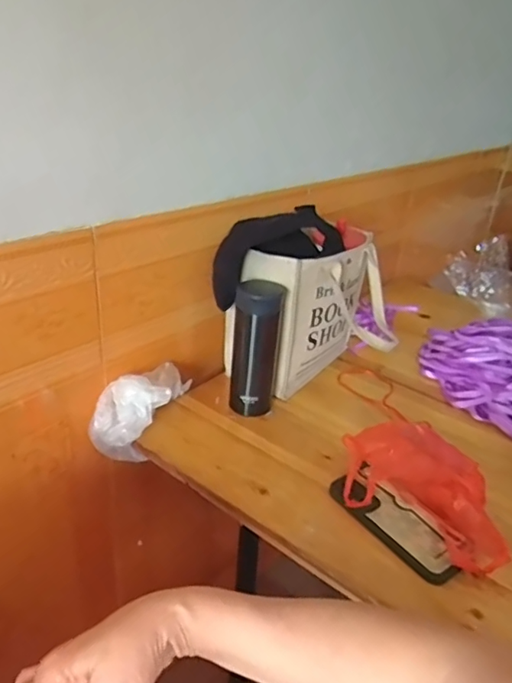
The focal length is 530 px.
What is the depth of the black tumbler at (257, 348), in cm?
76.2
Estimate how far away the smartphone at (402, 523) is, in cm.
59.6
